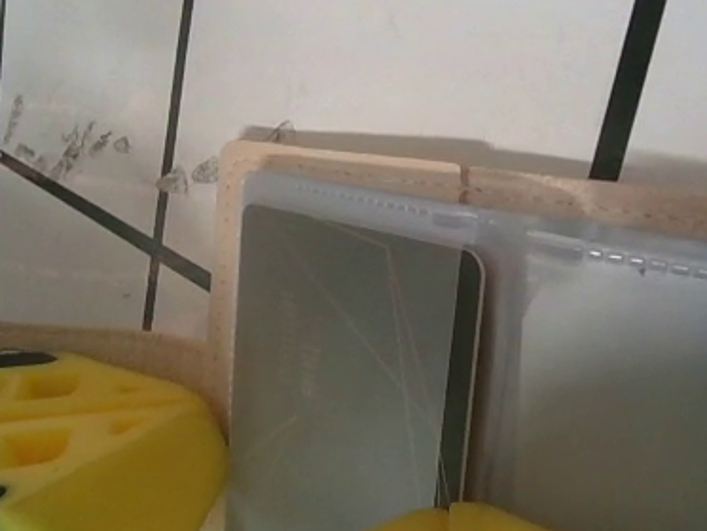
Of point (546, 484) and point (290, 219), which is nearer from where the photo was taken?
point (546, 484)

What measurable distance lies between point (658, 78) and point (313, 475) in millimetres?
76

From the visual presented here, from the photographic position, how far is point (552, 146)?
0.304ft

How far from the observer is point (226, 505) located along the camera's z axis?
140 millimetres

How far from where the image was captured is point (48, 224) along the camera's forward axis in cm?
20.8

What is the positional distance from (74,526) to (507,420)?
0.07 m

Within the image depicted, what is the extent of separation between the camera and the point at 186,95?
0.511 feet

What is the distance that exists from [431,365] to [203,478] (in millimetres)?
57

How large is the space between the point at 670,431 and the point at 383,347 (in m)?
0.04

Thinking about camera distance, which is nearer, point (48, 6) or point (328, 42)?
point (328, 42)

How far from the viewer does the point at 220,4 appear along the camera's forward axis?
0.477 ft

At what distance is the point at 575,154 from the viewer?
9.0 centimetres

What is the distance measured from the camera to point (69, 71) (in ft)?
0.64

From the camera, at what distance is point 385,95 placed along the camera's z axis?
0.374 feet

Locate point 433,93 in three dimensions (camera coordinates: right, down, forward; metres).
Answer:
(0.012, -0.025, 0.107)

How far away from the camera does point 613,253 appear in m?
0.08

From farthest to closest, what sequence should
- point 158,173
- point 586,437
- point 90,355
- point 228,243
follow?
point 90,355 > point 158,173 > point 228,243 > point 586,437

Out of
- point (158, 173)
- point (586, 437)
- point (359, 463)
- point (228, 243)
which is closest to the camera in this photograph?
point (586, 437)

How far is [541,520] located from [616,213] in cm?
3.8

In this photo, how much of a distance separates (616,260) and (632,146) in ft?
0.05

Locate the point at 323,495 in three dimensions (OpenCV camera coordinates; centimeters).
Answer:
(-0.4, 3.6, 11.6)

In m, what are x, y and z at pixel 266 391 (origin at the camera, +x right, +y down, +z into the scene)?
(-0.014, 0.021, 0.127)
